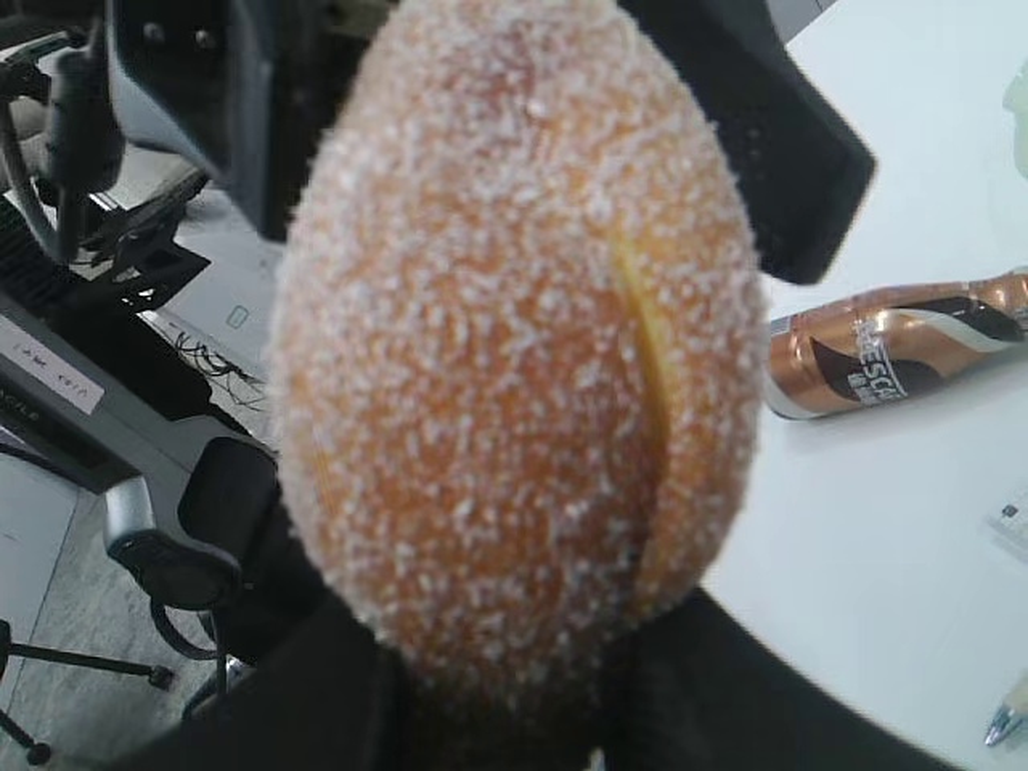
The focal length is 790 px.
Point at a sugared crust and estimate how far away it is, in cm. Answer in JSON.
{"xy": [514, 338], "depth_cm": 7.0}
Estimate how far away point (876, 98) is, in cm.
62.3
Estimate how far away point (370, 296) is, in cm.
7.1
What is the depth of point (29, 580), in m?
3.321
